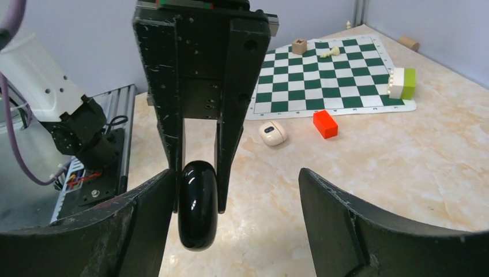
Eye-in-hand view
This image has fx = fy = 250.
Operator: how long the orange-red block near (324, 123) is, in mm?
Robot: about 55 millimeters
Operator: Need the closer of the green block near (410, 71) and the green-and-white chessboard near (308, 83) to the camera.
Robot: the green block
Operator: The orange-red block near (324, 123) less wide than 60 millimeters?
Robot: yes
